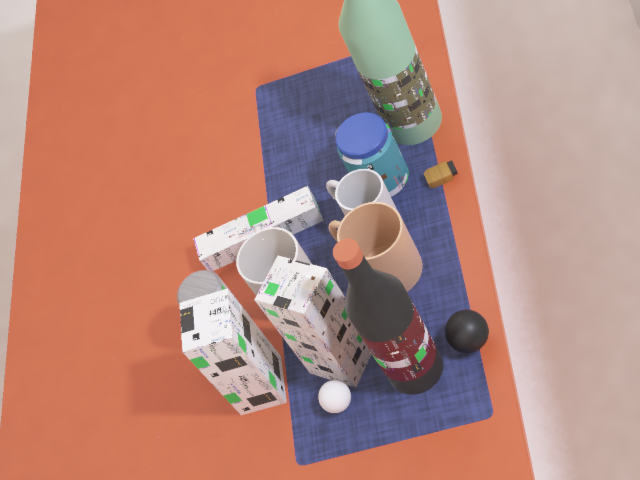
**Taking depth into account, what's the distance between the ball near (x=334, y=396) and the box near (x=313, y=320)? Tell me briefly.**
About 0.15 m.

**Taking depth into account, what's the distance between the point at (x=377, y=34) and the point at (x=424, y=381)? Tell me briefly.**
About 0.46 m.

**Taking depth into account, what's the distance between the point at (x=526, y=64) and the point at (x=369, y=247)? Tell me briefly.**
About 1.04 m.

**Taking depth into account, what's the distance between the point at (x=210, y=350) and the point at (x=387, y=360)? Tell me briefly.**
About 0.22 m.

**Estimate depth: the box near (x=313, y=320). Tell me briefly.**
1.39 m from the camera.

